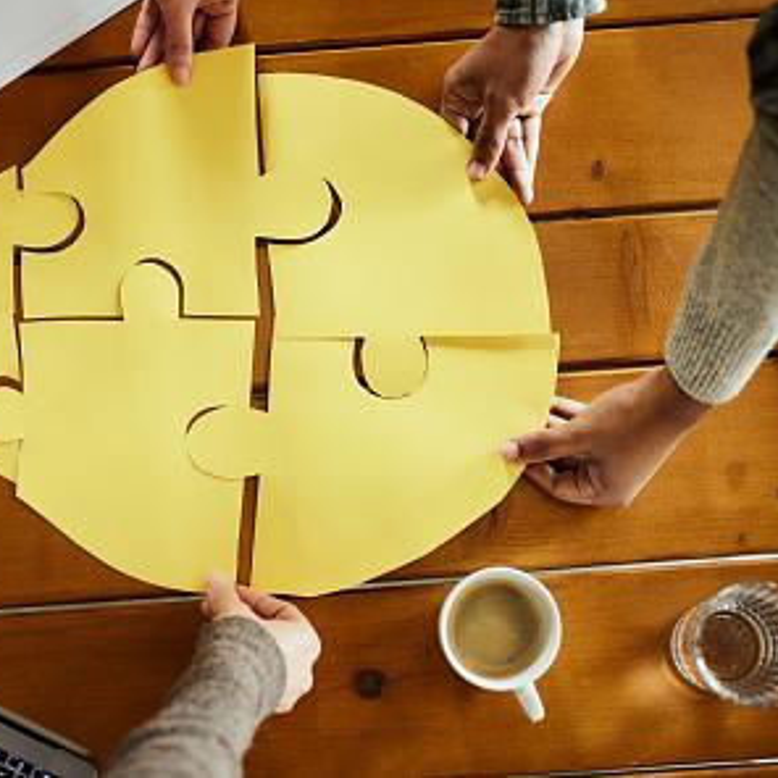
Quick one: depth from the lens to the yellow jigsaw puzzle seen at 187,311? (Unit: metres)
1.270 m.

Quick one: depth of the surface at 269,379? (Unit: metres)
1.262 m.

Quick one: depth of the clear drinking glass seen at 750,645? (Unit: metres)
1.231 m.

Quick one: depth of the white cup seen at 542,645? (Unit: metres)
1.195 m.

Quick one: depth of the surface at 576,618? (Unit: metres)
1.230 m.

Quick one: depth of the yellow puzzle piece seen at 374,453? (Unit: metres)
1.246 m.

